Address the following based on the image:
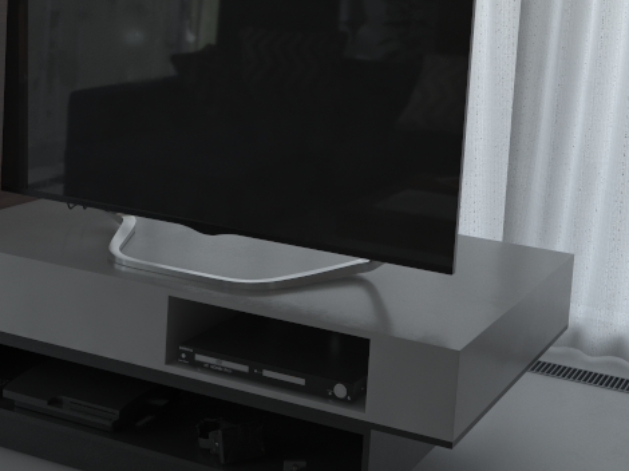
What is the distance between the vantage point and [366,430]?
2.49 meters

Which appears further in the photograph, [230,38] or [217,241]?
[217,241]

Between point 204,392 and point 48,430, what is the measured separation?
0.50m

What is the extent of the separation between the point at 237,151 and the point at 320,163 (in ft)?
0.71

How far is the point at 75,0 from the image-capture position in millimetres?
2869

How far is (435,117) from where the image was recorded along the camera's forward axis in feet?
8.20

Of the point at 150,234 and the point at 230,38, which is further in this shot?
the point at 150,234

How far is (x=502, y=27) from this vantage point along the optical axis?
3.78m

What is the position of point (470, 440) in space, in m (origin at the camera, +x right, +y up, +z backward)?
(0.41, -0.53, -3.19)

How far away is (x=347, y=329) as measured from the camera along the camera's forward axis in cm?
246

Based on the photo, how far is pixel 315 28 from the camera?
8.49ft

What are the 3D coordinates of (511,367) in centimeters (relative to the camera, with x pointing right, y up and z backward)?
(45, -29, -272)

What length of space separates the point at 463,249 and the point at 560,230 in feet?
2.75

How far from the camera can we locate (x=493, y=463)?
3067mm

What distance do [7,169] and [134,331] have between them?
64 centimetres

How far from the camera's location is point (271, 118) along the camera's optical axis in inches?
106

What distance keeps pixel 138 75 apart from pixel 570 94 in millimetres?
1506

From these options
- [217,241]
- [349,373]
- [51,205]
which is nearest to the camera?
[349,373]

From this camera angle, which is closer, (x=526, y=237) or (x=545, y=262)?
(x=545, y=262)

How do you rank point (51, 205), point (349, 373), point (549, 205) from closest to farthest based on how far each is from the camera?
point (349, 373)
point (51, 205)
point (549, 205)

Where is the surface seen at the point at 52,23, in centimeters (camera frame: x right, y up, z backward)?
(-64, 52, -291)

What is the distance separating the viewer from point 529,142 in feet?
12.5

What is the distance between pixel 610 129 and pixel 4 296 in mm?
1914
